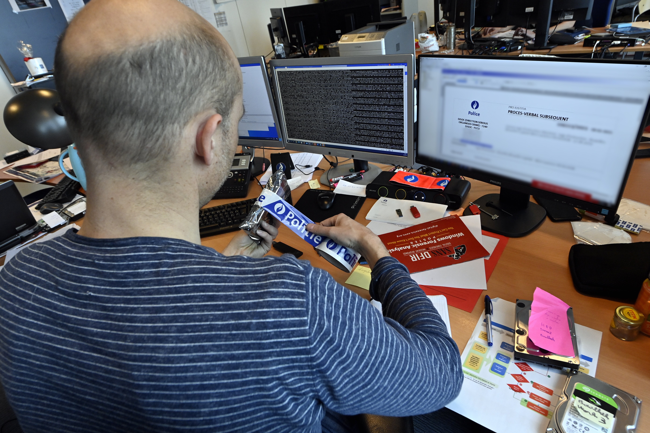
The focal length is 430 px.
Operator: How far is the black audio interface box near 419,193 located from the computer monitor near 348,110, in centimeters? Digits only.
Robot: 29.1
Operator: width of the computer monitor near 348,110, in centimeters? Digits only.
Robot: 37.6
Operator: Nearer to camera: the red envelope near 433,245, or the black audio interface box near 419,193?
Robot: red envelope
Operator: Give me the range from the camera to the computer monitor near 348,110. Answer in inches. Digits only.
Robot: 44.9
